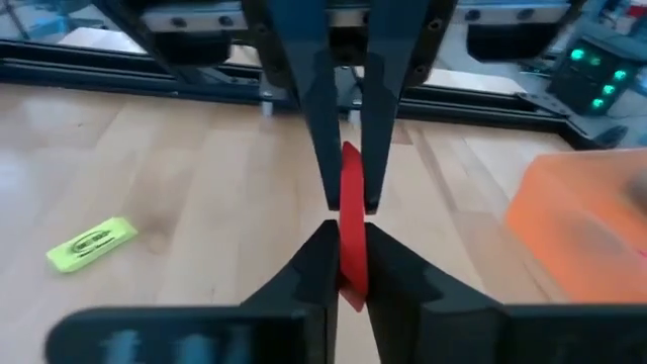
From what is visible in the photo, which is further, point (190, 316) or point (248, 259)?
point (248, 259)

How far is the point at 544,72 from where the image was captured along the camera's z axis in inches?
120.02

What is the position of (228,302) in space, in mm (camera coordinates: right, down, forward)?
(-60, 78, 211)

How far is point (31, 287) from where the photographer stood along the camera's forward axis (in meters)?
0.199

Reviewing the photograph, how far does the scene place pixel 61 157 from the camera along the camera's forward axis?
28.5cm

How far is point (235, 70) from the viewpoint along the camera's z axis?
420 mm

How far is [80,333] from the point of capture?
35 millimetres

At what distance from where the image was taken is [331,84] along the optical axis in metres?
0.115

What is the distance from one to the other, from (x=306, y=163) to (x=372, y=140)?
0.225 m

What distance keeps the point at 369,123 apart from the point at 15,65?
0.434 metres

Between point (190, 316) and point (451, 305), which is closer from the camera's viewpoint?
point (190, 316)

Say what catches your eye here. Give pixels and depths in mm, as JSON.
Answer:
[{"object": "yellow eraser", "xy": [92, 243], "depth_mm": 224}, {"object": "tabletop", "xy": [203, 182], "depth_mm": 289}]

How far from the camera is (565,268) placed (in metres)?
0.252

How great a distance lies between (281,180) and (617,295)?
0.263 metres

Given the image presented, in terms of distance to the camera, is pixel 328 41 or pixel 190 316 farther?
pixel 328 41

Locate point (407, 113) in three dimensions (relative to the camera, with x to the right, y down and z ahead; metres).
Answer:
(0.111, -0.088, 0.427)

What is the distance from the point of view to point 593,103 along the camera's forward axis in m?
2.500

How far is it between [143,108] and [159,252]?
0.198 metres
